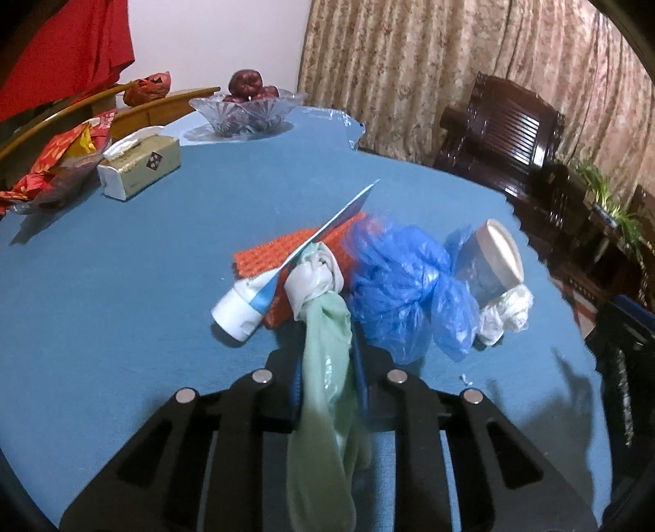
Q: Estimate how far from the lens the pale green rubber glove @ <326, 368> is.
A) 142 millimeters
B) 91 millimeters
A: B
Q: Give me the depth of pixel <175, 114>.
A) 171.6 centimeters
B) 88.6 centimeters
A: B
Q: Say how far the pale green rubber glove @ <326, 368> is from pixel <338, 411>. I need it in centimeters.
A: 1.8 centimeters
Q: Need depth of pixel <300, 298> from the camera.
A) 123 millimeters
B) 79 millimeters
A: A
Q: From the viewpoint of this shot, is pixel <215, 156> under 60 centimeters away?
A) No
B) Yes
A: B
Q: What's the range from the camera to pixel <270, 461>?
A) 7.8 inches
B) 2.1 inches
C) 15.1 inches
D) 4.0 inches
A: D
